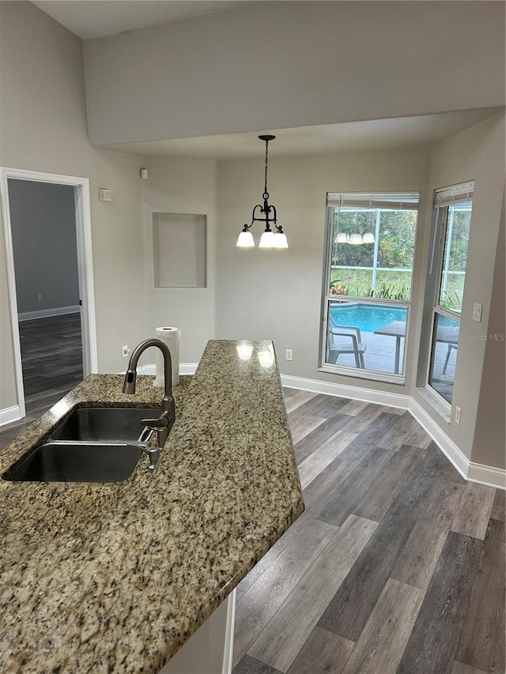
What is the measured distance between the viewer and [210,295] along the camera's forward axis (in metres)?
5.32

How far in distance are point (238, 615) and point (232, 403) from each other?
108 centimetres

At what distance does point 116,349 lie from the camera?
196 inches

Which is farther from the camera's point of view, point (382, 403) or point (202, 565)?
point (382, 403)

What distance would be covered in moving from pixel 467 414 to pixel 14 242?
7648mm

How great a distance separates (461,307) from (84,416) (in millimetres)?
2840

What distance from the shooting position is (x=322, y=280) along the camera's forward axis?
483 centimetres

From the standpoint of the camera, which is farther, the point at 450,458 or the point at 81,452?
the point at 450,458

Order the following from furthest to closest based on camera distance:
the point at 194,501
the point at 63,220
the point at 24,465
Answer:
the point at 63,220, the point at 24,465, the point at 194,501

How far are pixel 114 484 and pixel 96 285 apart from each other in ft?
11.7

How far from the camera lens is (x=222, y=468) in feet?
4.05

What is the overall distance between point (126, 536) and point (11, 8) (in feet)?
14.0

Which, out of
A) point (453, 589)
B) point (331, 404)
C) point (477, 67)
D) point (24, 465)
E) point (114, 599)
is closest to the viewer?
point (114, 599)

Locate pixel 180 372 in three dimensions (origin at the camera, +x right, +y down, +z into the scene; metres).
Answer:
(-0.84, 0.41, 5.46)

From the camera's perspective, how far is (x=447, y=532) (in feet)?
8.96

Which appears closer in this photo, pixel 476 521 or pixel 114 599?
pixel 114 599

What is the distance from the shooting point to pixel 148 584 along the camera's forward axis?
831 mm

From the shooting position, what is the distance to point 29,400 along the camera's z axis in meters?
4.72

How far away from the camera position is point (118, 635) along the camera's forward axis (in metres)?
0.73

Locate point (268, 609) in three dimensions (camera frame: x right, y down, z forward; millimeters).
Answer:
(71, 1254, 2156)

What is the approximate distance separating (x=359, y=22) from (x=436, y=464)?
3102 mm

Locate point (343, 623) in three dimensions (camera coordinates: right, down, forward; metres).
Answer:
(0.40, 1.28, 2.09)

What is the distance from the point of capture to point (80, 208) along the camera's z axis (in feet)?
14.6
